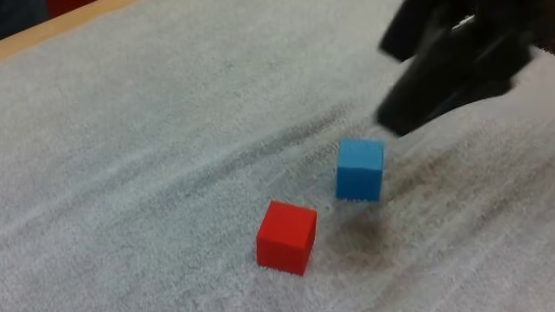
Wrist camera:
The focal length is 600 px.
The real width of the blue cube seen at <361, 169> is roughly 0.040m.
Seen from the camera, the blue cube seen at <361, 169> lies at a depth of 0.506m.
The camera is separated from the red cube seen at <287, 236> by 0.453m.
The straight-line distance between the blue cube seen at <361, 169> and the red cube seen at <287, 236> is 0.096m.
